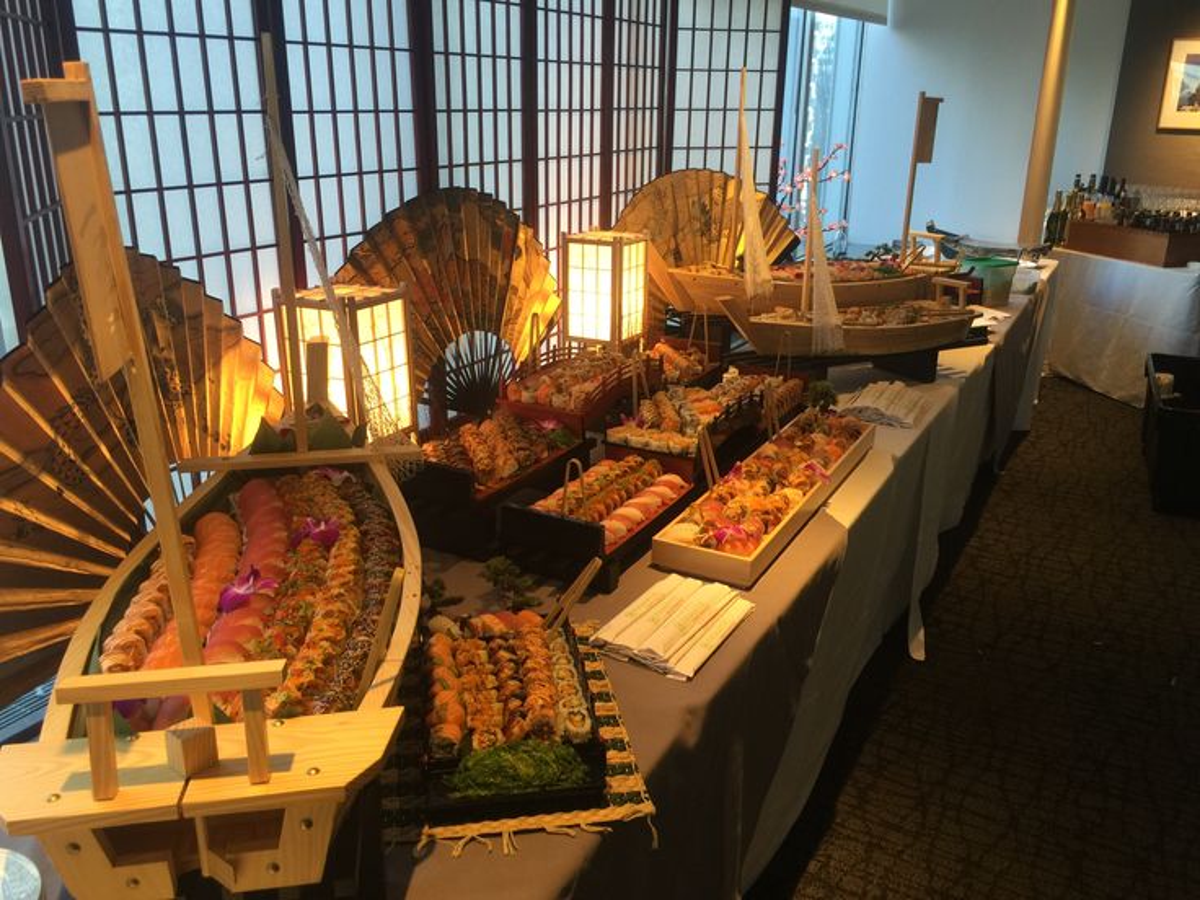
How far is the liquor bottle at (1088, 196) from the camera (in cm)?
690.6
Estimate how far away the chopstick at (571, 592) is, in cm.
190.3
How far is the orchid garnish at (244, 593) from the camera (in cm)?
164.2
